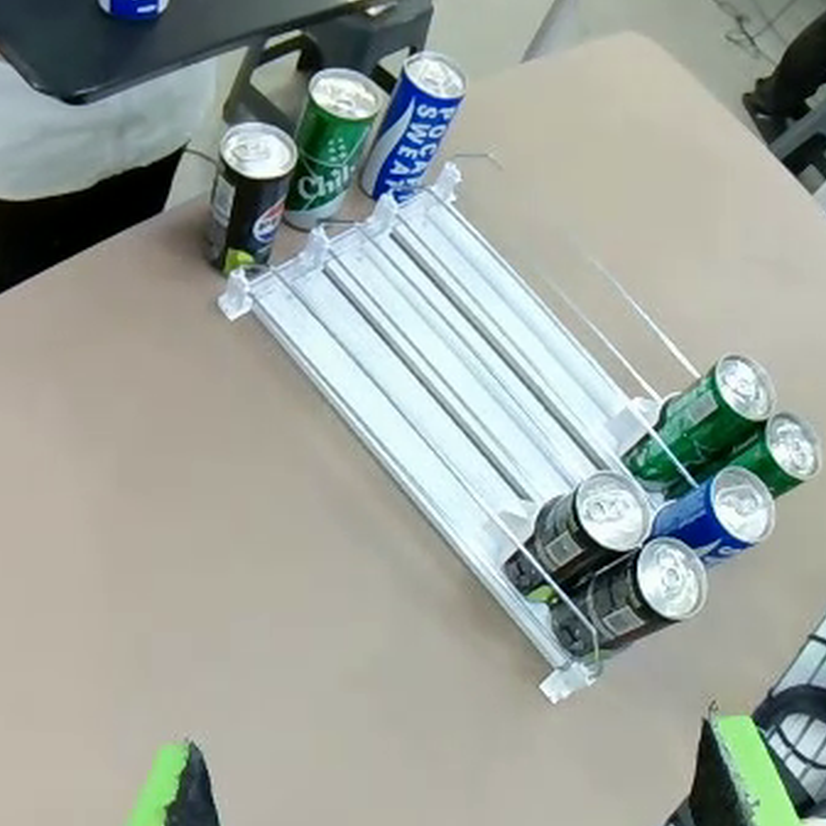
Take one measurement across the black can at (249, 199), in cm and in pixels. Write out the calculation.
True size ≈ 4.8 cm
Endpoints: (214, 193), (282, 205)
Apparent size = √((282 - 214)² + (205 - 193)²) = 69 px
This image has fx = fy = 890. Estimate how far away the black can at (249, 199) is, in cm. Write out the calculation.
Distance from the camera = focal length × true size / apparent size = 890 × 4.8 / 69 = 61.9 cm
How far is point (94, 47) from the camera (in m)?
0.531
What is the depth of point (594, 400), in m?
0.703
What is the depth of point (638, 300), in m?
0.773
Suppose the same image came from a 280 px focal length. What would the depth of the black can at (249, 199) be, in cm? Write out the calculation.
Distance from the camera = focal length × true size / apparent size = 280 × 4.8 / 69 = 19.5 cm
